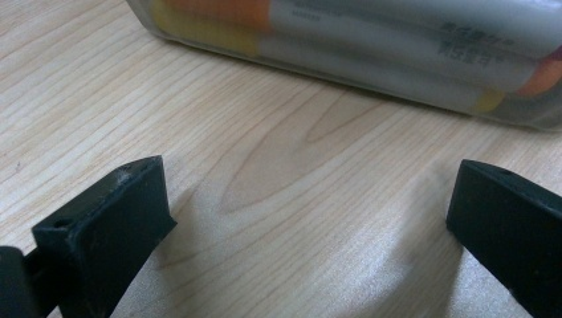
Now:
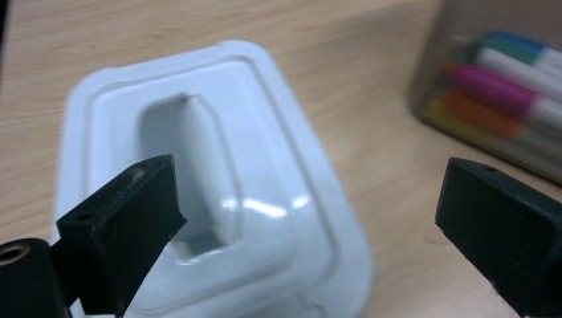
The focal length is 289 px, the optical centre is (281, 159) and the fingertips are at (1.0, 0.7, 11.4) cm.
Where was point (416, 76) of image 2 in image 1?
out of view
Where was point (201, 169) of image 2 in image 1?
out of view
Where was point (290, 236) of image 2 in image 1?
out of view
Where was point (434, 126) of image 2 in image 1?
[184, 45]
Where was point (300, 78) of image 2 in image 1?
out of view
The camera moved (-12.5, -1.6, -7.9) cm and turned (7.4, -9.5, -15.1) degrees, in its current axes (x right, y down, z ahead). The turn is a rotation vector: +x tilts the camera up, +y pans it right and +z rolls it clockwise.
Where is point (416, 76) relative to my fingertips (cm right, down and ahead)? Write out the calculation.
In image 1: out of view, so can't triangulate
Estimated depth ≈ 23.8 cm
Right of the camera ≈ 11.3 cm
Down from the camera ≈ -6.9 cm
From the fingertips = (right, down, depth) - fingertips = (11.3, -6.9, 23.8) - (1.0, 0.7, 11.4) = (10.3, -7.6, 12.4) cm
Would the fingertips close on that exact spot? no
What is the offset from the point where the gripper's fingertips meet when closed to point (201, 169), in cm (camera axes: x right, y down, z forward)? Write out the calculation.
In image 1: out of view, so can't triangulate
Estimated depth ≈ 19.9 cm
Right of the camera = (x - centre x) * depth / focal length = (201 - 281) * 19.9 / 289 = -5.5 cm
Down from the camera = (y - centre y) * depth / focal length = (169 - 159) * 19.9 / 289 = 0.7 cm
From the fingertips = (right, down, depth) - fingertips = (-5.5, 0.7, 19.9) - (1.0, 0.7, 11.4) = (-6.5, 0.0, 8.5) cm
Would the fingertips close on that exact spot? no
